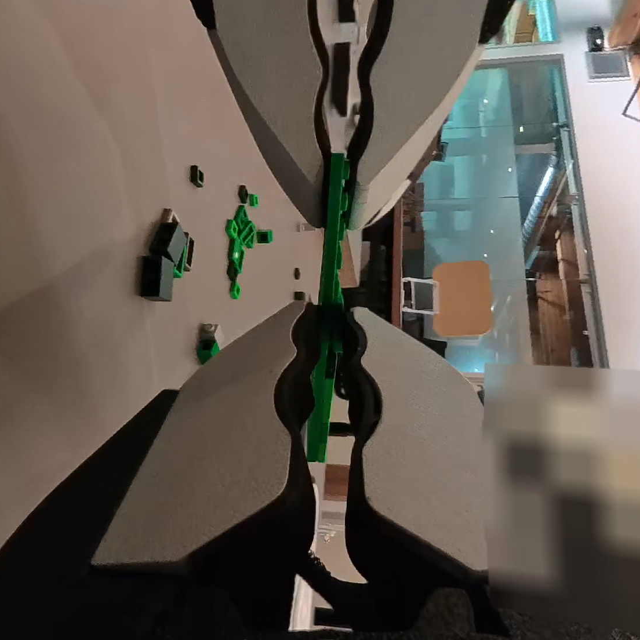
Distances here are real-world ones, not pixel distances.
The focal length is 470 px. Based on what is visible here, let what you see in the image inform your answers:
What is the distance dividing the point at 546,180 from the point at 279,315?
17.394ft

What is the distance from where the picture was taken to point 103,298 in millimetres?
160

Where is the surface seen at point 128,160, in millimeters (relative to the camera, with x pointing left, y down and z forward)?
(70, -57, 176)

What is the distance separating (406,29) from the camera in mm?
106

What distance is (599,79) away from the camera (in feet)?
16.227

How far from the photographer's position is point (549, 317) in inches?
170.74

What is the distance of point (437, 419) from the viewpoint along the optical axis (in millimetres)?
86

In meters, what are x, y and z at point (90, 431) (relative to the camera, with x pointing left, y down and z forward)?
(0.075, 0.037, 0.152)

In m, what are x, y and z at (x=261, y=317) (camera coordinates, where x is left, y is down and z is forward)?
(0.041, 0.000, 0.327)

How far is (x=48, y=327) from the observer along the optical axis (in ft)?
0.443

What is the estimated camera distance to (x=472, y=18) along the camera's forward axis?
10.5 cm

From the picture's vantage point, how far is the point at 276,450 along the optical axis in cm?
7.9

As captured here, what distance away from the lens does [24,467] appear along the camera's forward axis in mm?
125
